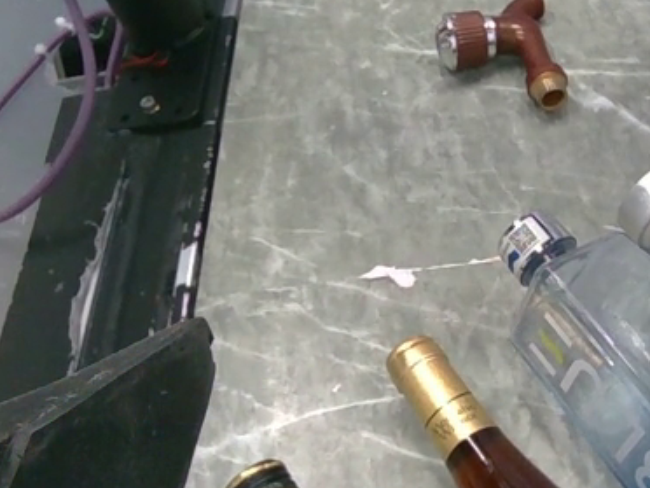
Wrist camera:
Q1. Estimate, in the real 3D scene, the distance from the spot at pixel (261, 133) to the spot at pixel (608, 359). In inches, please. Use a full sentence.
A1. The spot at pixel (261, 133) and the spot at pixel (608, 359) are 12.6 in apart.

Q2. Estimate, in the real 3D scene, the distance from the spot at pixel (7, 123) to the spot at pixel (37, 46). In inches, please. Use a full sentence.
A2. The spot at pixel (7, 123) and the spot at pixel (37, 46) are 3.2 in apart.

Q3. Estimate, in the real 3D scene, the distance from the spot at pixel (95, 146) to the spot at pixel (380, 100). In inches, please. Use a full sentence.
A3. The spot at pixel (95, 146) and the spot at pixel (380, 100) are 8.1 in apart.

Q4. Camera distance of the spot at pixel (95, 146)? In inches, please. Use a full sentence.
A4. The camera sees the spot at pixel (95, 146) at a depth of 22.6 in.

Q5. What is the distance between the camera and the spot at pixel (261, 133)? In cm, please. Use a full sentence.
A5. The spot at pixel (261, 133) appears at a camera distance of 54.6 cm.

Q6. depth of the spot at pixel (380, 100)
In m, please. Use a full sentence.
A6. The spot at pixel (380, 100) lies at roughly 0.532 m from the camera.

